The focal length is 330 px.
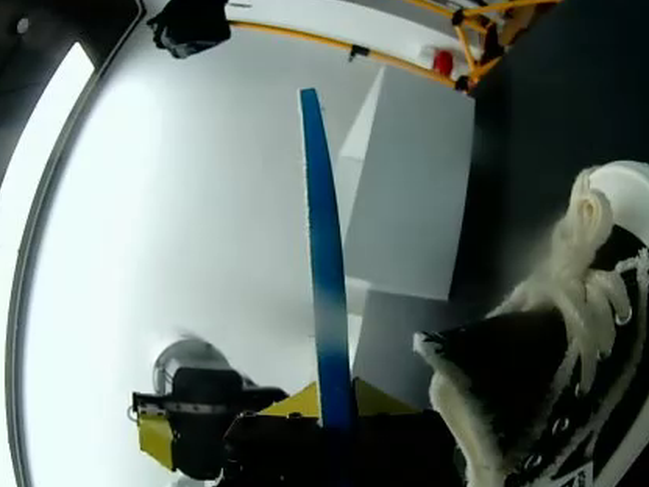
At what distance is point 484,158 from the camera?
0.36 metres

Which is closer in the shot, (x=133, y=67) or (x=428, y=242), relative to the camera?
(x=428, y=242)

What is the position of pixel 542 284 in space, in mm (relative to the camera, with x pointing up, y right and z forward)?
(-16, 93, 118)

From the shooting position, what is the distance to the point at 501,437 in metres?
0.09

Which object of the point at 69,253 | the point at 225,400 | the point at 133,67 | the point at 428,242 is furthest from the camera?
the point at 133,67

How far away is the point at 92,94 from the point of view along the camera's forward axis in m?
1.50

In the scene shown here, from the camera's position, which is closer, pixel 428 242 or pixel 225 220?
pixel 428 242

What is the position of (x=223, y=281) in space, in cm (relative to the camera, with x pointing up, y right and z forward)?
(-17.4, -47.2, 148.7)

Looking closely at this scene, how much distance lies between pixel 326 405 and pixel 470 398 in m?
0.05

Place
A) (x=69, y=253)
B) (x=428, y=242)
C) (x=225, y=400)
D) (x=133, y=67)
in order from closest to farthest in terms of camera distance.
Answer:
(x=225, y=400), (x=428, y=242), (x=69, y=253), (x=133, y=67)

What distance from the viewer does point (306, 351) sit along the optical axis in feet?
4.91

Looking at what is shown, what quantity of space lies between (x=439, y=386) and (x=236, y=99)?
1825 mm

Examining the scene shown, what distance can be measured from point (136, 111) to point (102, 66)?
45.6 centimetres

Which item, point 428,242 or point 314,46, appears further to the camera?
point 314,46

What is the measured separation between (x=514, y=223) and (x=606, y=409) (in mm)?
221

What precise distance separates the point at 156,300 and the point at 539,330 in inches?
63.54

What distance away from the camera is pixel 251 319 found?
1.48m

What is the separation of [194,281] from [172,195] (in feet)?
1.45

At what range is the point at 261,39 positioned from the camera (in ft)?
5.65

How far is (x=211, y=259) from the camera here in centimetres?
149.4

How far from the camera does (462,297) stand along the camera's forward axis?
0.34m

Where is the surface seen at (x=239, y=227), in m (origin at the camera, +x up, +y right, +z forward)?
(0.081, -0.404, 1.534)

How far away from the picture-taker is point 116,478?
1219 millimetres
